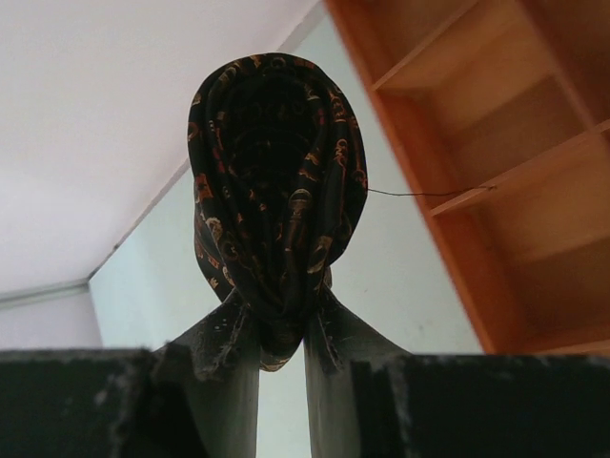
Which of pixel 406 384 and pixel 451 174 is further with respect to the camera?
pixel 451 174

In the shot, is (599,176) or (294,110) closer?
(294,110)

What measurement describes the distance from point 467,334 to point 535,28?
0.600ft

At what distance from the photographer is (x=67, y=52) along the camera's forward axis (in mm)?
292

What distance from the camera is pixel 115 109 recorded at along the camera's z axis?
0.37 m

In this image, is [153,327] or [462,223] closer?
[462,223]

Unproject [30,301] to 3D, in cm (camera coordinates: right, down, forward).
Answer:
(-61.9, 16.4, 88.6)

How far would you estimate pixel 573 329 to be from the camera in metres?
0.23

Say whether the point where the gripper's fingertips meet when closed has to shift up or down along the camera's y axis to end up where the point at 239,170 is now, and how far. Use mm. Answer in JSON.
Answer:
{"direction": "up", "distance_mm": 37}

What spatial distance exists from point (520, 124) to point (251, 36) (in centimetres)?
22.9

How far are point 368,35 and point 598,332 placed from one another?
0.22 m

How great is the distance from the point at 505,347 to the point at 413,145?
0.408ft

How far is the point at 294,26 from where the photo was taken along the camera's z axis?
359 mm

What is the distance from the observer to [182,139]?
0.48m

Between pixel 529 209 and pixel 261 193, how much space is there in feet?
0.58

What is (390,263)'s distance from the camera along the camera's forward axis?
12.40 inches

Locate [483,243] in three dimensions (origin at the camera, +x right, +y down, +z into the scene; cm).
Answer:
(10.7, 0.9, 25.2)

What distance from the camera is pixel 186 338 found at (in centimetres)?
8.8

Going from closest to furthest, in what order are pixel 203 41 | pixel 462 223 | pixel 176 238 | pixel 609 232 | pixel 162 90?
pixel 609 232 < pixel 462 223 < pixel 203 41 < pixel 162 90 < pixel 176 238

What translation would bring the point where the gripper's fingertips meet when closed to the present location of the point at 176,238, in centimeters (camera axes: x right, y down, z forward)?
(-17.2, -0.5, 41.8)

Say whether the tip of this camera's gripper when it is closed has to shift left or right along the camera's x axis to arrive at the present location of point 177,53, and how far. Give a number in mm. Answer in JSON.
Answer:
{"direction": "left", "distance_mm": 97}

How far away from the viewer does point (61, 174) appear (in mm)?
452

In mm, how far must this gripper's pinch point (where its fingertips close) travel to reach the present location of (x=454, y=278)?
121

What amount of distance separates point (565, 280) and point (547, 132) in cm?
8.0

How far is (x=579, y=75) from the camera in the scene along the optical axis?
199 millimetres

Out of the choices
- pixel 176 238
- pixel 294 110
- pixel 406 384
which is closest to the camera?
pixel 406 384

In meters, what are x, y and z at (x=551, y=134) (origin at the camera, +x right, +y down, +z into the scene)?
(0.130, -0.050, 0.222)
